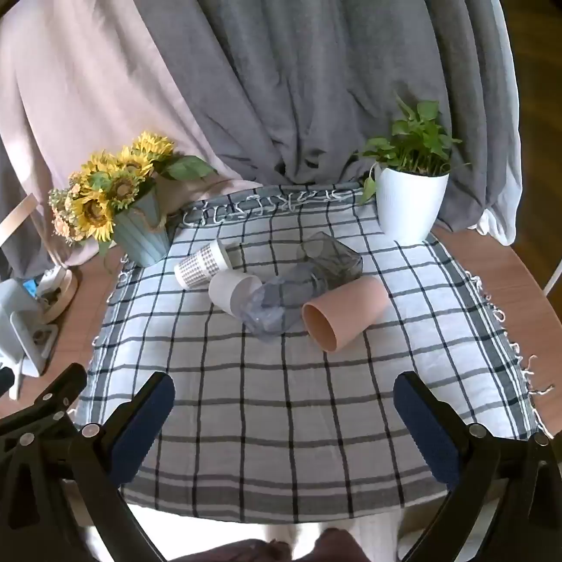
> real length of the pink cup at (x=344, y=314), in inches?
4.8 inches
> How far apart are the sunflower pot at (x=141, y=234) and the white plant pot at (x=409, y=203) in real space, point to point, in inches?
20.0 inches
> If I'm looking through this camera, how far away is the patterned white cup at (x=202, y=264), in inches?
17.1 inches
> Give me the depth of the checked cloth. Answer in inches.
12.1 inches
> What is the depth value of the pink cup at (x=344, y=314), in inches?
12.3 inches
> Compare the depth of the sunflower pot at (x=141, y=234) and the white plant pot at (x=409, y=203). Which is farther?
The sunflower pot
